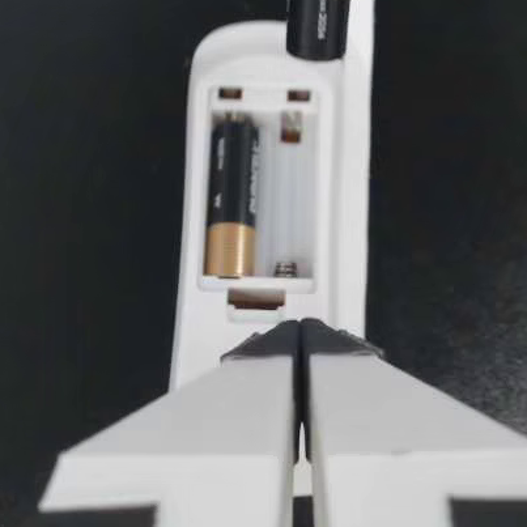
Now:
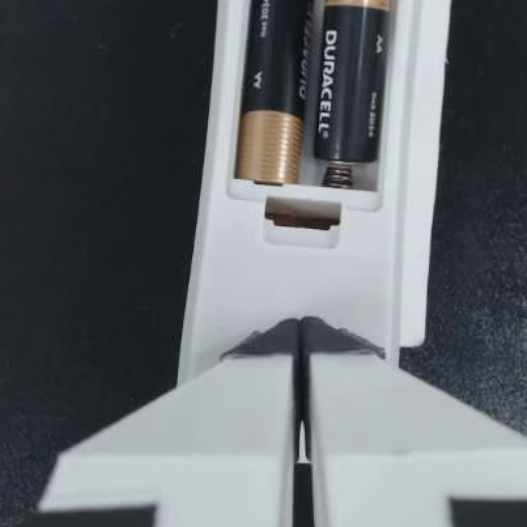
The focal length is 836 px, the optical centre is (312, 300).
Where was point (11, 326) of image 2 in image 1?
[33, 401]
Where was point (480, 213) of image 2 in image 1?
[402, 292]
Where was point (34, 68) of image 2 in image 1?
[47, 200]
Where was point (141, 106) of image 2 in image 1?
[131, 224]
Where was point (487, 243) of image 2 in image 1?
[409, 315]
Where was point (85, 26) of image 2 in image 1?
[86, 165]
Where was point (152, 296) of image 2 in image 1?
[144, 371]
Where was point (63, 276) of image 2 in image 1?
[73, 360]
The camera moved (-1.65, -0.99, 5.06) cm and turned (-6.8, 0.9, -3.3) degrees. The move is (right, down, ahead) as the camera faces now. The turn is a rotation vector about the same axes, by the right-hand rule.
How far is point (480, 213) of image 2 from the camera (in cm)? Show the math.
Match in image 1: (402, 292)
Lens distortion: small
Without the rotation = (402, 292) rotated by (6.8, -0.9, 3.3) degrees = (393, 197)
Parallax in x = 393 - 480 = -87 px
Pixels from centre = 393 - 312 = 81 px
Depth = (focal length * move right - pixels from centre * move ahead) / parallax = (836 * (-1.65) - 81 * 5.06) / (-87) = (-1379.4 - 409.86) / (-87) = -1789.26 / (-87) = 20.6 cm
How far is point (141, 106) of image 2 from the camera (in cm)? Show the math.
Match in image 1: (131, 224)
Lens distortion: small
Without the rotation = (131, 224) rotated by (6.8, -0.9, 3.3) degrees = (121, 111)
Parallax in x = 121 - 141 = -20 px
Pixels from centre = 121 - 312 = -191 px
Depth = (focal length * move right - pixels from centre * move ahead) / parallax = (836 * (-1.65) - (-191) * 5.06) / (-20) = (-1379.4 - (-966.46)) / (-20) = -412.94 / (-20) = 20.6 cm
